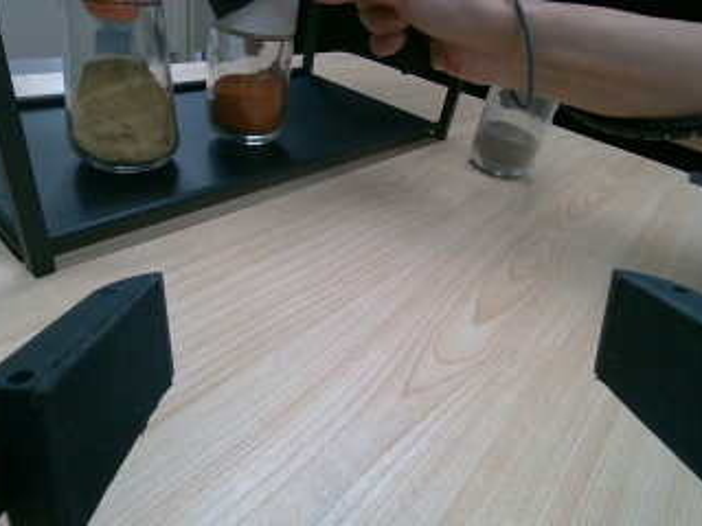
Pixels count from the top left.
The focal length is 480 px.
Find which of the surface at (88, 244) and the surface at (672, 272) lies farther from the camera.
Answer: The surface at (672, 272)
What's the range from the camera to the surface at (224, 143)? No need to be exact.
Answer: Approximately 16 in
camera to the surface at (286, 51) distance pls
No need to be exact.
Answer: Approximately 15 in
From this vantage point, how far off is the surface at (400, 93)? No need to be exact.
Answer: Approximately 26 in
